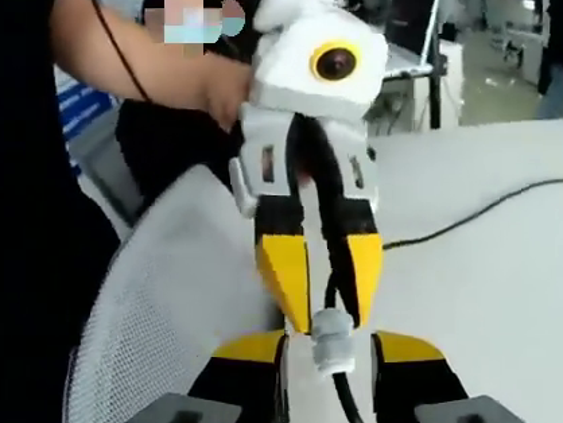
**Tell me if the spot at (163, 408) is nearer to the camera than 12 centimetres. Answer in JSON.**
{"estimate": true}

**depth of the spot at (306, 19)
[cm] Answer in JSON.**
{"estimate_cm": 12.0}

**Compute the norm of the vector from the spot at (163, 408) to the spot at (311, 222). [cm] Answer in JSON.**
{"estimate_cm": 38.1}

